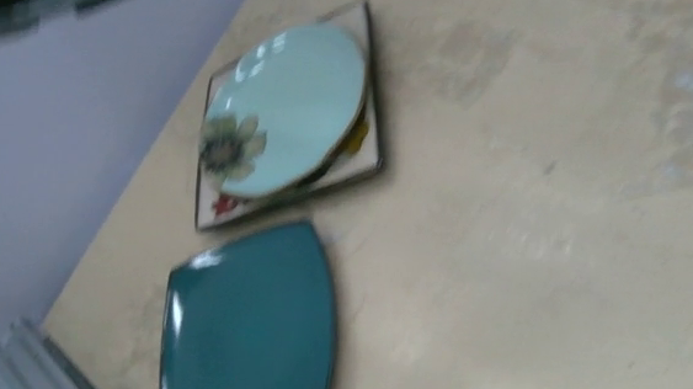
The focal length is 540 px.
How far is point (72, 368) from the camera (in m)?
0.589
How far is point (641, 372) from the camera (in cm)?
32.5
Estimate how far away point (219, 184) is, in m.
0.527
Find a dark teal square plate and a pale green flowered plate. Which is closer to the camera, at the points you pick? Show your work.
Dark teal square plate: at (250, 299), depth ≈ 47.3 cm
Pale green flowered plate: at (287, 102), depth ≈ 55.2 cm
Comparison: 47.3 < 55.2
Closer: dark teal square plate
